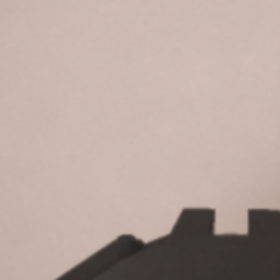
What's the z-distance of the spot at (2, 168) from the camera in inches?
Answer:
From where the picture was taken, the spot at (2, 168) is about 11.9 in away.
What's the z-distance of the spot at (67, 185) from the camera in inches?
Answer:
From where the picture was taken, the spot at (67, 185) is about 11.2 in away.
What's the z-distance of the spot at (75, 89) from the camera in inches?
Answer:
From where the picture was taken, the spot at (75, 89) is about 11.0 in away.
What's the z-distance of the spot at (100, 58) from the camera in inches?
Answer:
From where the picture was taken, the spot at (100, 58) is about 10.7 in away.
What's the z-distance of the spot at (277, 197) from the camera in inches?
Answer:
From where the picture was taken, the spot at (277, 197) is about 9.3 in away.
